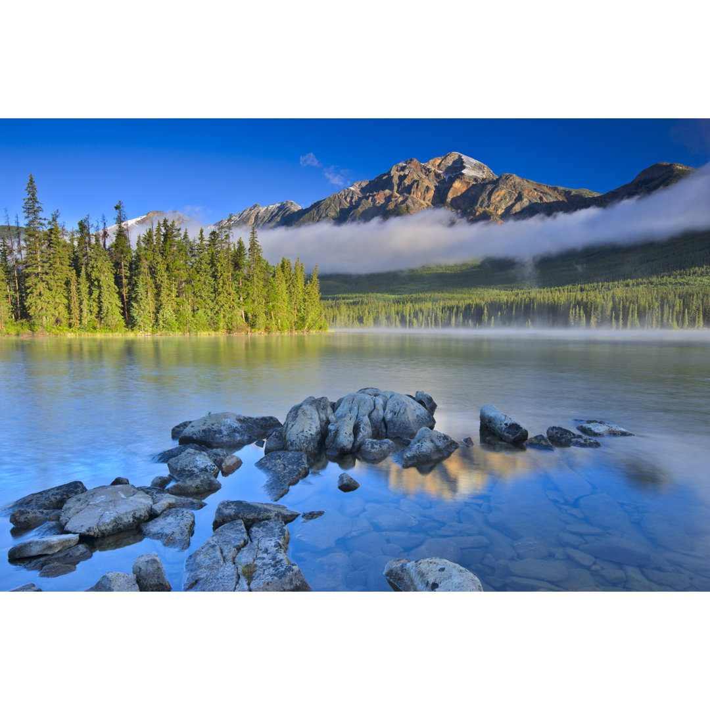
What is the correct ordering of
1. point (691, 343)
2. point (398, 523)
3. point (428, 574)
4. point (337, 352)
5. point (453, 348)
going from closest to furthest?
point (428, 574)
point (398, 523)
point (337, 352)
point (453, 348)
point (691, 343)

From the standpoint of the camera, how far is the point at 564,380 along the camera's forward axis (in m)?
20.5

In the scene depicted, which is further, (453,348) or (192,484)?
(453,348)

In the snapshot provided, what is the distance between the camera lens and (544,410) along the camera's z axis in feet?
44.5

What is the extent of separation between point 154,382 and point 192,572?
1596 centimetres

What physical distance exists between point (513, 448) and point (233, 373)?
53.0 feet

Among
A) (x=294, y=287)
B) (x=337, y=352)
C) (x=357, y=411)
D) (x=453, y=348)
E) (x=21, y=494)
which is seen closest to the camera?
(x=21, y=494)

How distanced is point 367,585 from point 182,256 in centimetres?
6328

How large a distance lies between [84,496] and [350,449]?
4952 mm

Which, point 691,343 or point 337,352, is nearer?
point 337,352

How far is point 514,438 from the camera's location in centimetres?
970

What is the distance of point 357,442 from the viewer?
364 inches

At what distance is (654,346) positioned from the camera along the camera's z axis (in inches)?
2003

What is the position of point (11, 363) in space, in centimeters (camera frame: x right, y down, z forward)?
(-2085, 50, 2480)

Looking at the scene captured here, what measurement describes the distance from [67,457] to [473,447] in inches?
353

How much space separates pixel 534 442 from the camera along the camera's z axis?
9625 millimetres

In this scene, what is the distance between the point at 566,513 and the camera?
6.09m

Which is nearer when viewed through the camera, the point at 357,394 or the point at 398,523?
the point at 398,523

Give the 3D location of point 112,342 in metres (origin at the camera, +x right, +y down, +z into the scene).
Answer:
(-26.80, -1.42, 45.19)

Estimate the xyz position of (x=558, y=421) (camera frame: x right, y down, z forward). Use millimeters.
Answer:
(6043, 1962, 12133)

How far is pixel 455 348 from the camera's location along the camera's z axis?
47.9 m

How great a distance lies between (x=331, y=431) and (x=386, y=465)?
5.62ft

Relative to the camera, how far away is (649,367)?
88.8 ft
